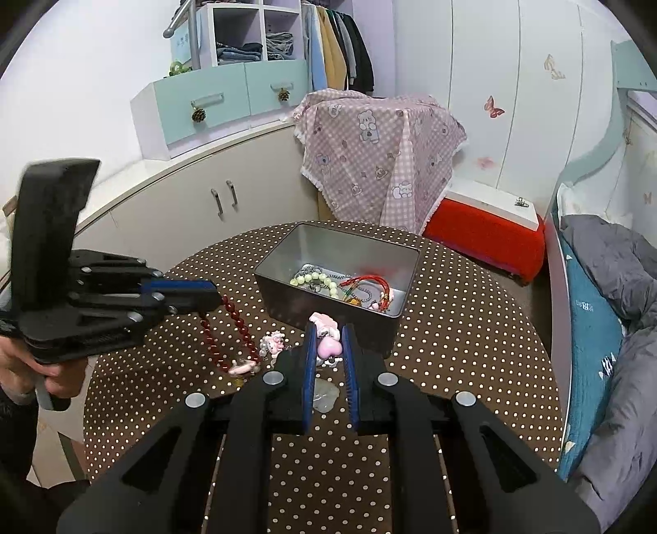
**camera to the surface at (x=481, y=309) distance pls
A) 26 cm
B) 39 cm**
A)

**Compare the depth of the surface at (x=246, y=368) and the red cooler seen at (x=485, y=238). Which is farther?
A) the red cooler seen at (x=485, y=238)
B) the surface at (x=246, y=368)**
A)

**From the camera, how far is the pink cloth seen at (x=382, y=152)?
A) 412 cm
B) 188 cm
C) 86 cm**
C)

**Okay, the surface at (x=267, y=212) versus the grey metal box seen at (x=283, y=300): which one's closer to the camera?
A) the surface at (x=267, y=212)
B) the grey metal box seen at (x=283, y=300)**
B)

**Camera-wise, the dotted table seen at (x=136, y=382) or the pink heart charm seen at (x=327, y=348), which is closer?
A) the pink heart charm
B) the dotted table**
A)

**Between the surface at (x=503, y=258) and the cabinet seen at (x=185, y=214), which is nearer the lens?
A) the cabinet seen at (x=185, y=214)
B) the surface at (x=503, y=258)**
A)

